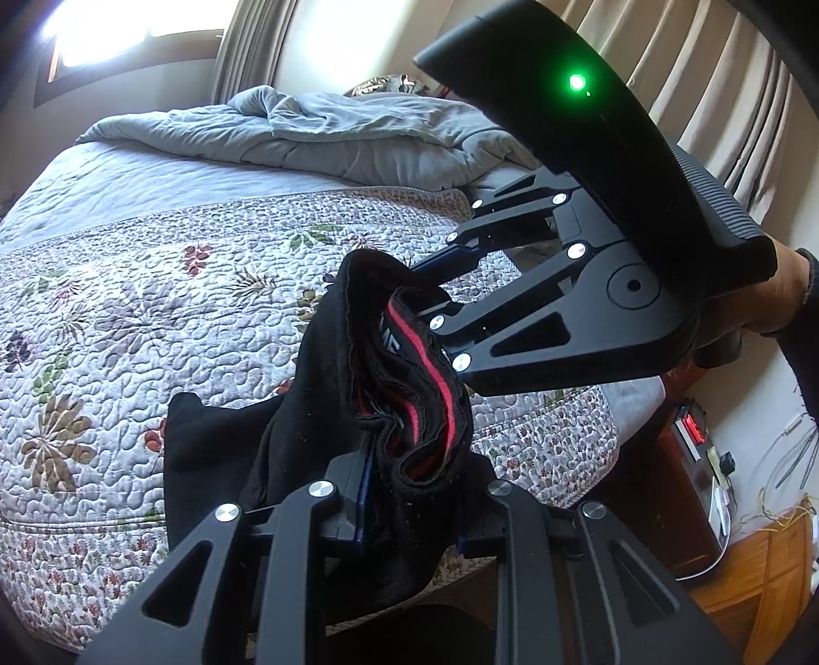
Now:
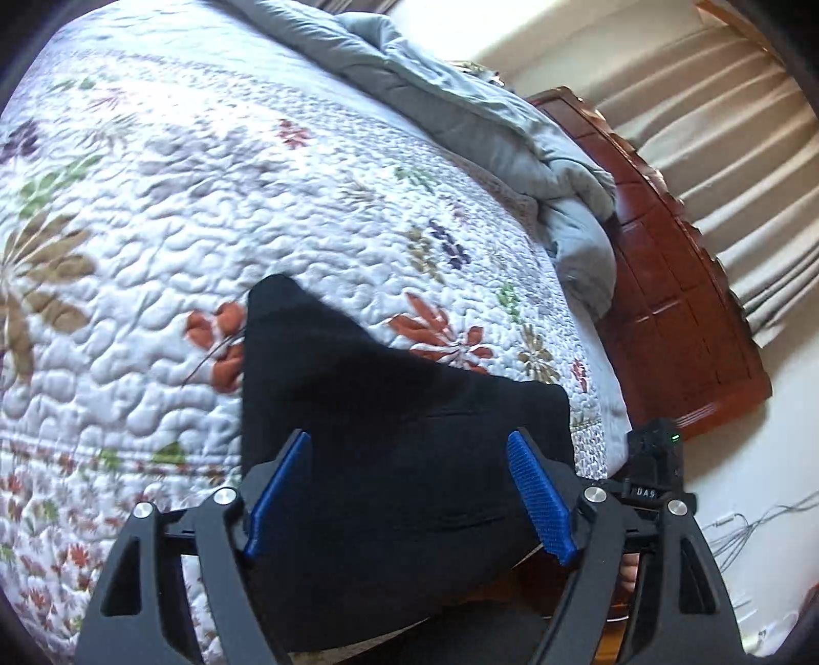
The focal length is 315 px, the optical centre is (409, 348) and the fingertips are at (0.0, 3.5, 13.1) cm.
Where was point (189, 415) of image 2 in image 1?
[157, 491]
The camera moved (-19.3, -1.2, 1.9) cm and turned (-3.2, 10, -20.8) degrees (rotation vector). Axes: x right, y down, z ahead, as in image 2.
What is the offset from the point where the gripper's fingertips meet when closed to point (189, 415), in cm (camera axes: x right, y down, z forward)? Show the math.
Same point in image 1: (157, 491)
Lens distortion: too large to triangulate
Estimated depth ~ 15.2 cm
Right of the camera ~ -13.1 cm
Down from the camera ~ 4.0 cm
Offset = (right, down, depth) - fingertips = (-13.1, 4.0, 15.2) - (0.0, 3.5, 13.1) = (-13.1, 0.5, 2.1) cm
Between the fingers? no
